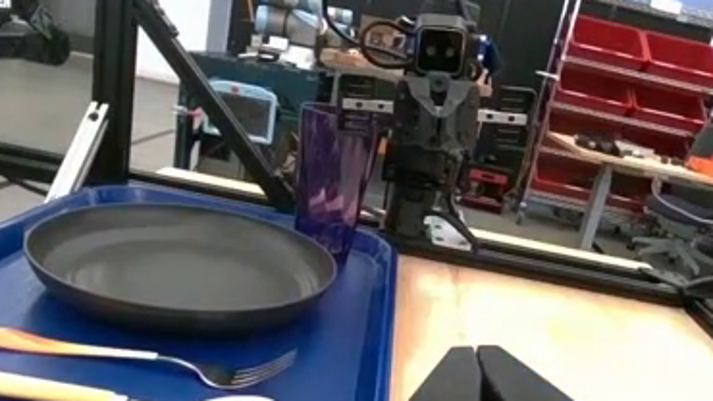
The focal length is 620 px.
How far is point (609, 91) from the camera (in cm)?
379.3
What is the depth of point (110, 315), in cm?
42.4
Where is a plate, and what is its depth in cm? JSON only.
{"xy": [178, 259], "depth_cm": 57.0}
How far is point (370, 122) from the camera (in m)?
0.631
